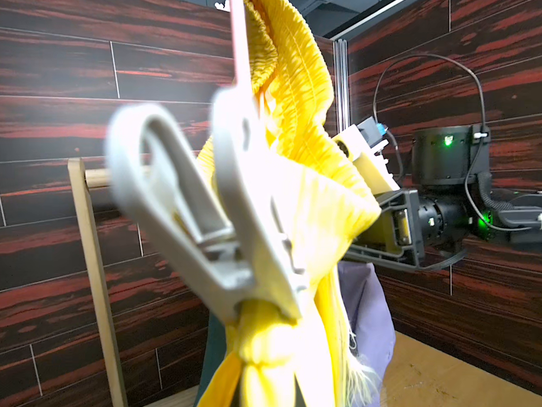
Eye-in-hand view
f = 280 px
estimated depth of the surface at [38, 221] ... 0.529 metres
the surface at [17, 387] distance from viewpoint ... 0.525 metres
range to the surface at [105, 29] ... 0.576 metres
the surface at [12, 193] camera depth ... 0.505 metres
